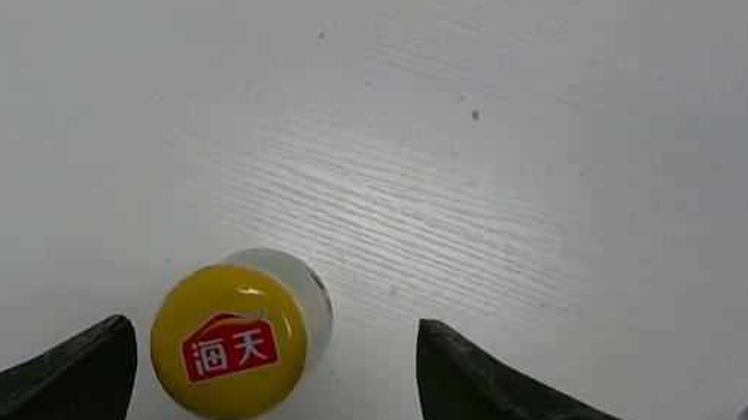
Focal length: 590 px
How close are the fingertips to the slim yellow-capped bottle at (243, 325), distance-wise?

Roughly 3.3 centimetres.

